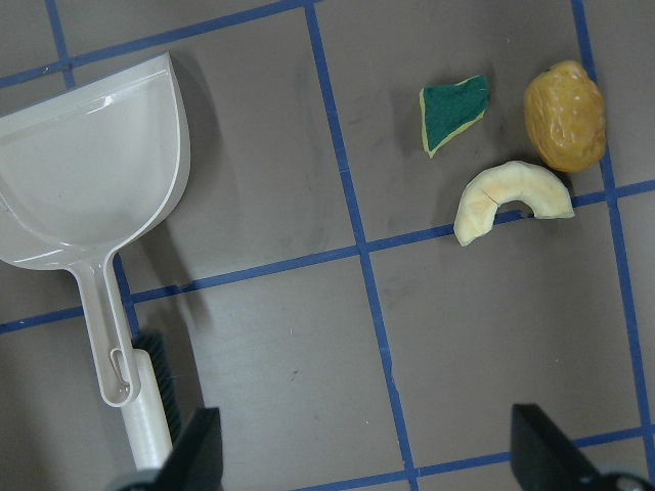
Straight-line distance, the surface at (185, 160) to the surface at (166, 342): 187 mm.
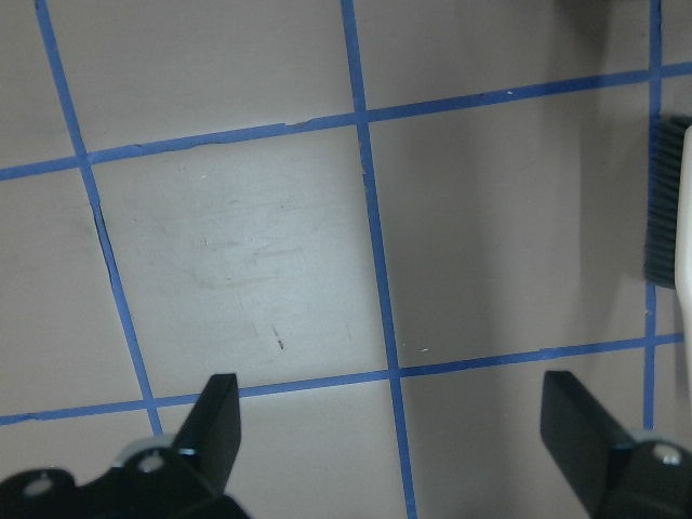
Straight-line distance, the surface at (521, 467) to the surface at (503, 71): 376 mm.
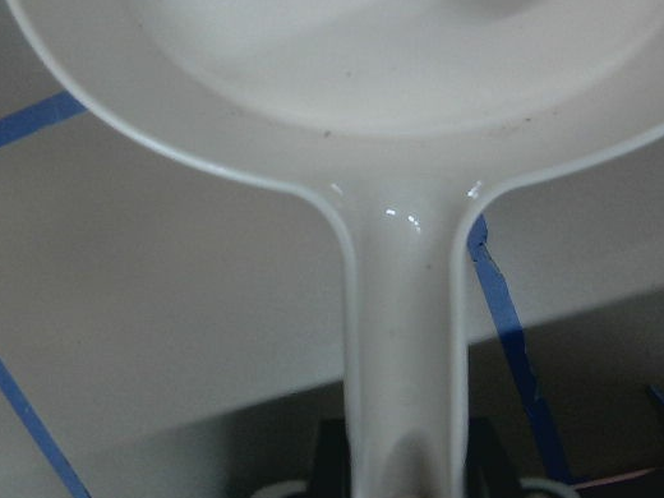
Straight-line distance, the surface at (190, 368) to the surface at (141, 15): 155 mm.
